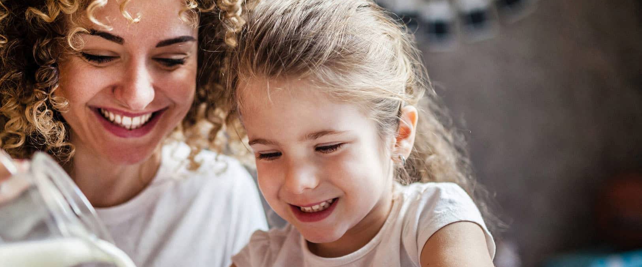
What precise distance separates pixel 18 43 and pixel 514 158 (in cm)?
234

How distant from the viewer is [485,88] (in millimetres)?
2971

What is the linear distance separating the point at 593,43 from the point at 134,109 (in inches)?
105

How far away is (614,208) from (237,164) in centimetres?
202

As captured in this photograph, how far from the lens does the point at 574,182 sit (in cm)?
306

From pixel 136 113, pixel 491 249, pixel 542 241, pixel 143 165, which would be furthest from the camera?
pixel 542 241

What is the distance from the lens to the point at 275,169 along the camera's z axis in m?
0.91

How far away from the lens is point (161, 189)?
1.23 meters

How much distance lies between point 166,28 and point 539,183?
2.36m

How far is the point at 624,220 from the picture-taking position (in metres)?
2.78

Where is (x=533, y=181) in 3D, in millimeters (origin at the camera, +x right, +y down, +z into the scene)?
(940, 214, 2998)

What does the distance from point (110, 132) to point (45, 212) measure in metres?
0.51

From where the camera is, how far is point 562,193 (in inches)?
119

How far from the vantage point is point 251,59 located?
97 cm

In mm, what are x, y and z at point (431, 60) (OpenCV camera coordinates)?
(471, -310, 2892)

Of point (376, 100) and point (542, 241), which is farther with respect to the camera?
point (542, 241)

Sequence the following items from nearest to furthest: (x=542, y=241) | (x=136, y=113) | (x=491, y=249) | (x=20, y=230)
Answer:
(x=20, y=230) < (x=491, y=249) < (x=136, y=113) < (x=542, y=241)

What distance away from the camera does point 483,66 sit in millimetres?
2975

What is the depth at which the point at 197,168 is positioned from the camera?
4.16 ft

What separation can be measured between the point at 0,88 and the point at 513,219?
7.64 ft

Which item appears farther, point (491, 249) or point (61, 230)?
point (491, 249)

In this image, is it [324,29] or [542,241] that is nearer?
[324,29]

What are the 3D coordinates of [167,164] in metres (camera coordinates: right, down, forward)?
(-0.29, 0.06, 1.28)
